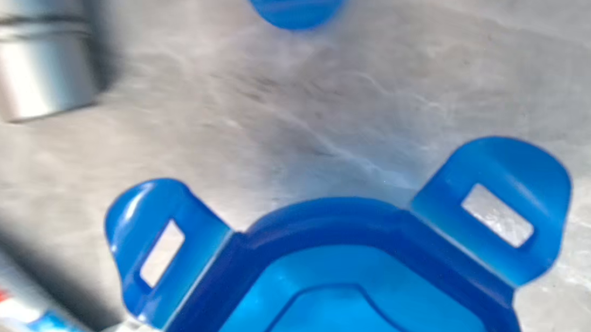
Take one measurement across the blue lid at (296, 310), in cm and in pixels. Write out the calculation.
True span ≈ 8.6 cm
Edge pixels: (131, 312), (512, 308)
Span in the image = √((512 - 131)² + (312 - 308)²) = 381 px
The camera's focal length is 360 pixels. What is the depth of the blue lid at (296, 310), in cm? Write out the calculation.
Depth = focal length · true span / span in the image = 360 · 8.6 / 381 = 8.1 cm
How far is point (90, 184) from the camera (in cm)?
13.7
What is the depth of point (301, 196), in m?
0.138
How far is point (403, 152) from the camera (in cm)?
13.5
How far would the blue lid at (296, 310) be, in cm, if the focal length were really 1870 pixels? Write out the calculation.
Depth = focal length · true span / span in the image = 1870 · 8.6 / 381 = 42.2 cm
